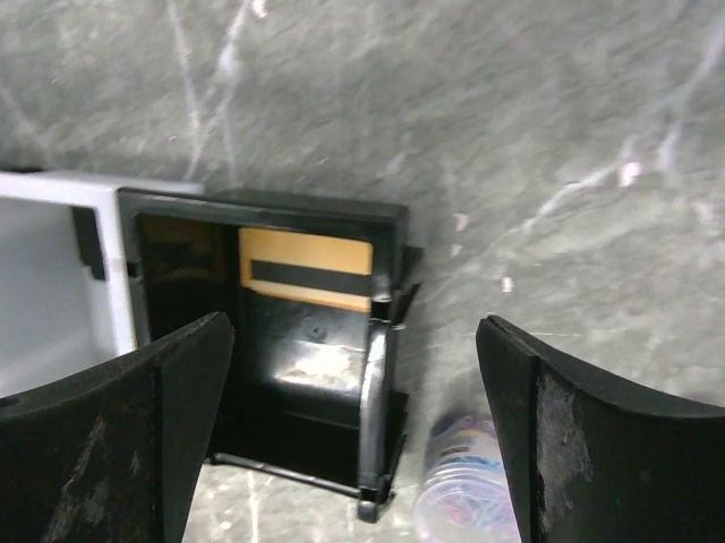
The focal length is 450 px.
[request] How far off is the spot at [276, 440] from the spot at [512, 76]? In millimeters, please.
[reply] ~238 millimeters
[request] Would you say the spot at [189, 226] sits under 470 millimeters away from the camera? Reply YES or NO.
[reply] YES
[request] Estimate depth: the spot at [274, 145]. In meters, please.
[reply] 0.241 meters.
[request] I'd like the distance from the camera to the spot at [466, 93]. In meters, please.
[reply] Depth: 0.208 meters.
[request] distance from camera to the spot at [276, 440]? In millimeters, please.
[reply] Maybe 271 millimeters.
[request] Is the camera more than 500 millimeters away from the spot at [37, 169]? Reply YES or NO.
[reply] NO
